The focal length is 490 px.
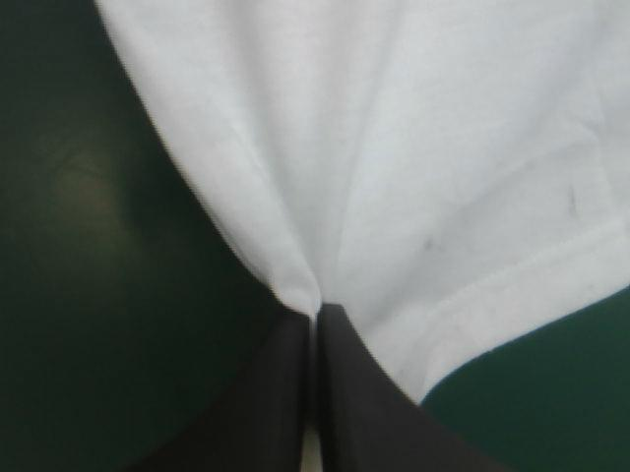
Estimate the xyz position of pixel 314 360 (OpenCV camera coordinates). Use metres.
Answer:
(0.001, 0.034, 0.110)

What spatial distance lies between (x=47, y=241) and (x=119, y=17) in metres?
0.063

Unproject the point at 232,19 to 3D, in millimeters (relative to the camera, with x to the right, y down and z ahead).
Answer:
(-19, -47, 118)

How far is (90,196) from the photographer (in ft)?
0.428

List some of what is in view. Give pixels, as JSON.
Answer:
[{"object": "T-shirt", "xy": [394, 158]}]

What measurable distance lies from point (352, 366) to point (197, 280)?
0.067 metres

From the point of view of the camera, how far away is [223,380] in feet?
0.497

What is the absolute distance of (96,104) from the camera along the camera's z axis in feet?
0.404

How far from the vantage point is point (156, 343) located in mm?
146

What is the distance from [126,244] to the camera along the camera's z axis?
135 mm

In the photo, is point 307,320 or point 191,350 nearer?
point 307,320

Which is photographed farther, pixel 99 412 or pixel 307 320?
pixel 99 412

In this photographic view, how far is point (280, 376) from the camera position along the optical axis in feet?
0.274

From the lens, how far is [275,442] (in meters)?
0.064

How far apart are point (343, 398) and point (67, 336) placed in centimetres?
10.1

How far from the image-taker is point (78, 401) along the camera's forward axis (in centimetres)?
15.1

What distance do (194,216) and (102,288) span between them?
0.112ft
